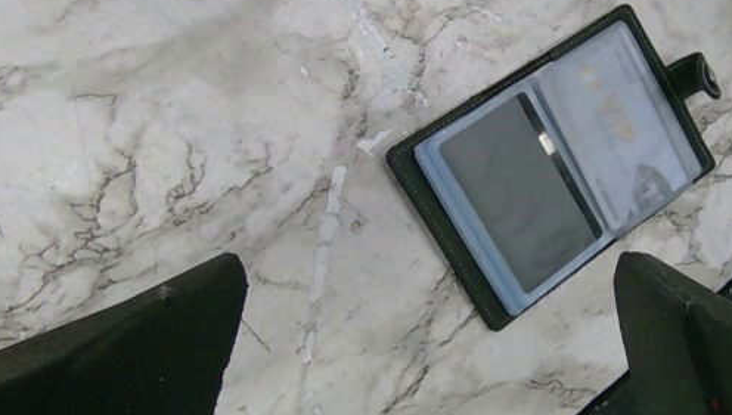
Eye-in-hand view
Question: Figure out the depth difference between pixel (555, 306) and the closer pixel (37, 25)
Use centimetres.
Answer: 4.3 cm

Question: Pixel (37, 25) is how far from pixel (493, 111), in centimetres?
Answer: 19.7 cm

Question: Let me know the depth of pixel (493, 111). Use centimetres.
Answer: 30.2 cm

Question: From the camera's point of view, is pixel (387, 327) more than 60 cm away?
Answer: No

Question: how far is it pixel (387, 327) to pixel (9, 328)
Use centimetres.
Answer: 15.4 cm

